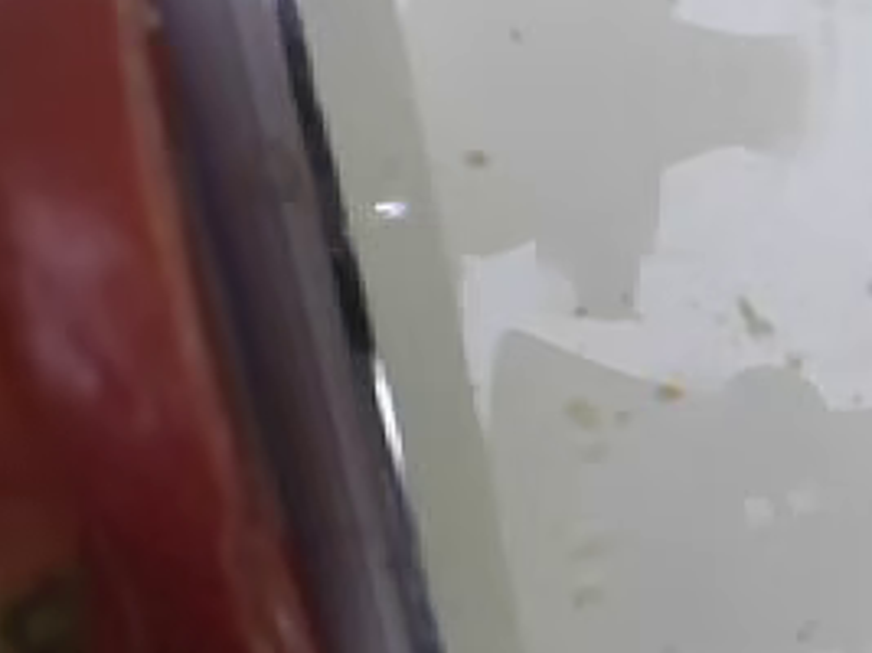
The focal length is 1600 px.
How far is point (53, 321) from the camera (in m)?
0.11
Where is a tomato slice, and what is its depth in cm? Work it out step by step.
Position in the image: (44, 17)
Edges: (50, 433), (227, 387)
Apparent size = sqrt((227 - 50)^2 + (433 - 387)^2) = 183 px
Real size ≈ 1.3 cm
Depth = focal length * real size / apparent size = 1600 * 1.3 / 183 = 11.4 cm
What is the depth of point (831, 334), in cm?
17.9
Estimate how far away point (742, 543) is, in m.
0.19
